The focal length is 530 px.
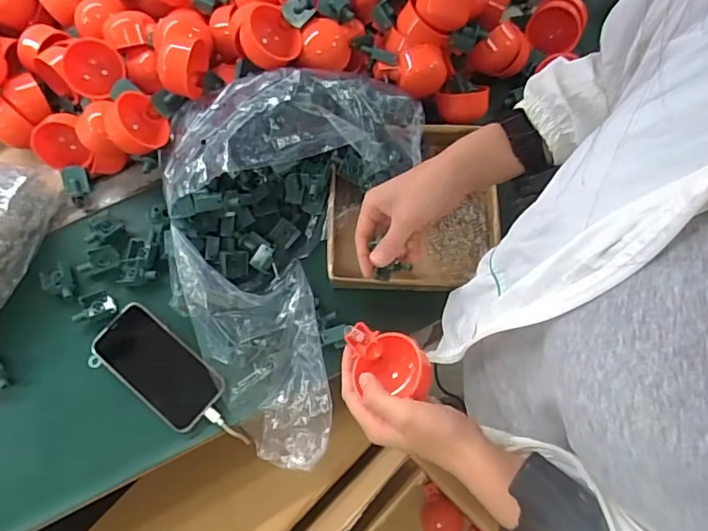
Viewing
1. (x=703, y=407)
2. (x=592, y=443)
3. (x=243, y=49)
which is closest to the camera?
(x=703, y=407)

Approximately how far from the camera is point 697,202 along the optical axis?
0.234 m

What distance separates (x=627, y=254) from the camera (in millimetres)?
278

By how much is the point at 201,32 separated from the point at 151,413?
1.431 feet

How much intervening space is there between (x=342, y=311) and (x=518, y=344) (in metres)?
0.237

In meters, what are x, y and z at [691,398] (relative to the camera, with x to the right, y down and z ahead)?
(0.151, 0.060, 0.236)

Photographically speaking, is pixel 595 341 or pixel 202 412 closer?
pixel 595 341

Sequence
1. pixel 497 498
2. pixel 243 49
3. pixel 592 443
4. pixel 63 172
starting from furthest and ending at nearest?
pixel 63 172 > pixel 243 49 > pixel 497 498 > pixel 592 443

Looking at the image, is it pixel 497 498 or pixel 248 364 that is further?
pixel 248 364

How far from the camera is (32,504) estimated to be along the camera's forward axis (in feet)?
1.839

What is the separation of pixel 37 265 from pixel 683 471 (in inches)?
24.96

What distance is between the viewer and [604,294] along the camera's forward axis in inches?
11.63

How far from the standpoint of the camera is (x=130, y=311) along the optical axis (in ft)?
1.960

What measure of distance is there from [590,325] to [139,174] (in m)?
0.542

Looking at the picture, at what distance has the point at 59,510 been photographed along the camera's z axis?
1.821 feet

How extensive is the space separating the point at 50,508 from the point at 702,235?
2.087 ft

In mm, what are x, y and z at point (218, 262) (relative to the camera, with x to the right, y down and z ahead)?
(-153, -4, 596)

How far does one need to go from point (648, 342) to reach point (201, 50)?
0.507 metres

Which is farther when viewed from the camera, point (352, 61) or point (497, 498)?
point (352, 61)

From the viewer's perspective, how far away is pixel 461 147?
46.4cm

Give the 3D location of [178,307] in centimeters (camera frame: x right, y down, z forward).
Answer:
(-19.3, 4.6, 58.1)

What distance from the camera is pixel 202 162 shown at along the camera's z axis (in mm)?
536

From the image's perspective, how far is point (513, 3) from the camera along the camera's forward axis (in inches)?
27.44
